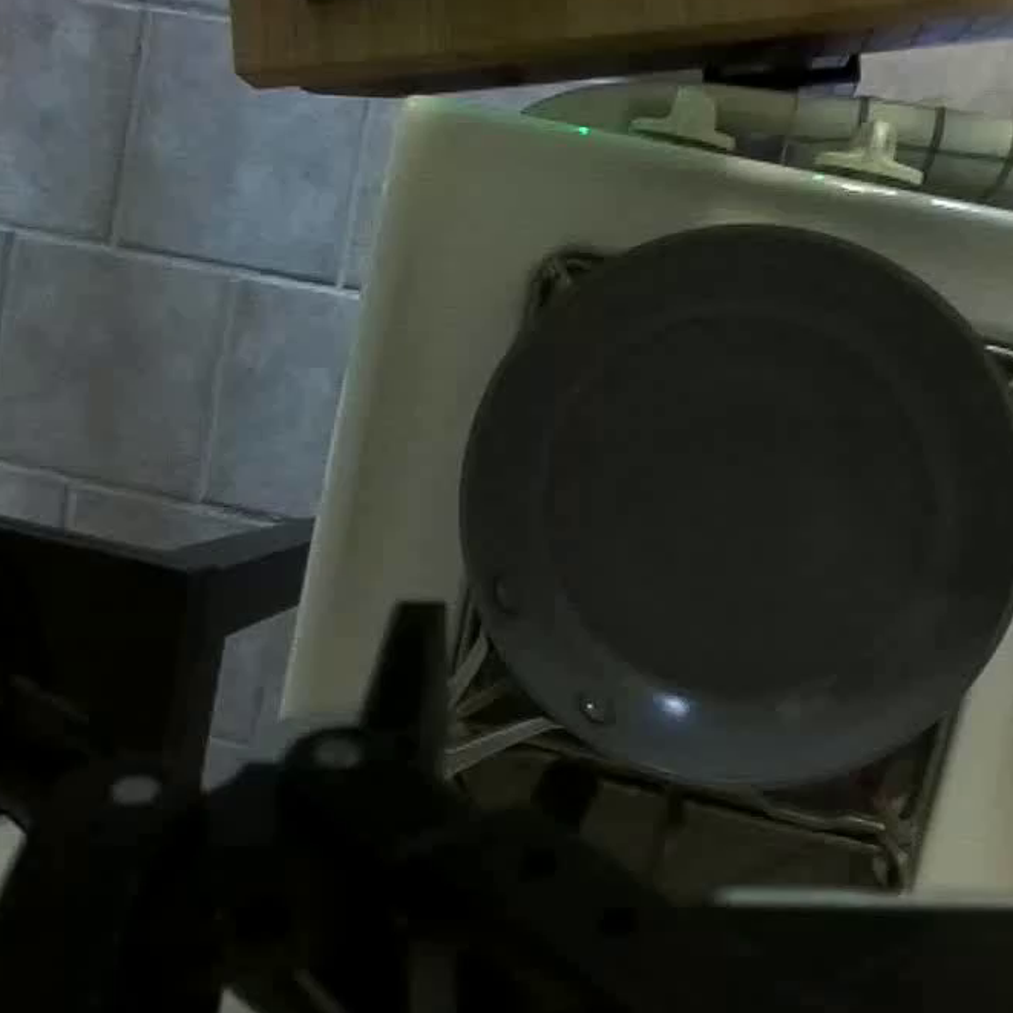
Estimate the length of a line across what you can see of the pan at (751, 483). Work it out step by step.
Actual size ≈ 20.7 cm
Opposite edges: (747, 226), (747, 785)
Size in pixels = 785 - 226 = 559 px
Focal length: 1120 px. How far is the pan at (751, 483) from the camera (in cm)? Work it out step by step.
Distance from the camera = focal length · actual size / size in pixels = 1120 · 20.7 / 559 = 41.5 cm
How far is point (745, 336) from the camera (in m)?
0.44
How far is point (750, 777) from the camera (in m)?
0.42
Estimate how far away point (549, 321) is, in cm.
41.9
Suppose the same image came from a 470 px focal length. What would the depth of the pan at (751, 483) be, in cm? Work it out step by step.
Distance from the camera = focal length · actual size / size in pixels = 470 · 20.7 / 559 = 17.4 cm
